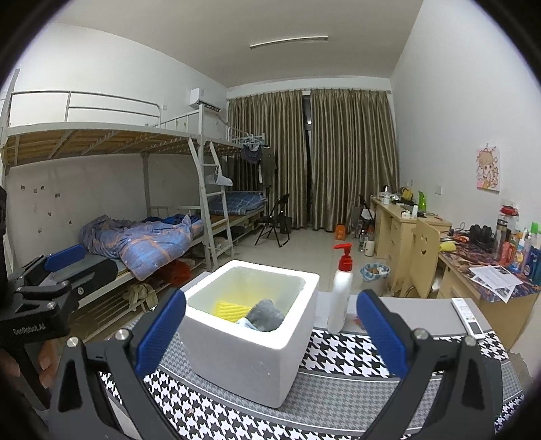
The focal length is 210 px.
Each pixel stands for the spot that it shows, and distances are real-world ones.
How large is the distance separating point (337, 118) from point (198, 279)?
144.46 inches

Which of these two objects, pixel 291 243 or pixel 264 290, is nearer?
pixel 264 290

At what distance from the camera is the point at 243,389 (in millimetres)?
233

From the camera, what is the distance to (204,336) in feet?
0.734

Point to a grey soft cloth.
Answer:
(267, 314)

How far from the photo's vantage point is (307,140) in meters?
3.657

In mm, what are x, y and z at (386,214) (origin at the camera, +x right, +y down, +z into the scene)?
(1385, -201, 2210)

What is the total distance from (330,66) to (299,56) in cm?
64.6

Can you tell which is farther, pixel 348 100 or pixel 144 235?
pixel 348 100

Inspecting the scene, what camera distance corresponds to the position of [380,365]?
286mm

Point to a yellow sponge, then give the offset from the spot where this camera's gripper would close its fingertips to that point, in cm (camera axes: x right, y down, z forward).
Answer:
(232, 309), offset (-6.7, 9.6, 20.1)

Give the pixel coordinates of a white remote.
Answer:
[468,317]

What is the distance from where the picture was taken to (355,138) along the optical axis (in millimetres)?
3215

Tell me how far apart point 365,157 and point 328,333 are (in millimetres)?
3593

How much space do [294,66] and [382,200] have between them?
277.1 centimetres

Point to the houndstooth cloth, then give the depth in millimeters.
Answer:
(341, 355), 329 millimeters

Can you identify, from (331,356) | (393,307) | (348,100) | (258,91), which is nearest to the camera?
(331,356)

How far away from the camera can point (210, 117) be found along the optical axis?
132.91 inches

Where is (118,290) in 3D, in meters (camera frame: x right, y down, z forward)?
(-1.383, 0.537, 1.450)

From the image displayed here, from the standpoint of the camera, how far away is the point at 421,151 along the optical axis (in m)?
2.012

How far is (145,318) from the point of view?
2.96 inches
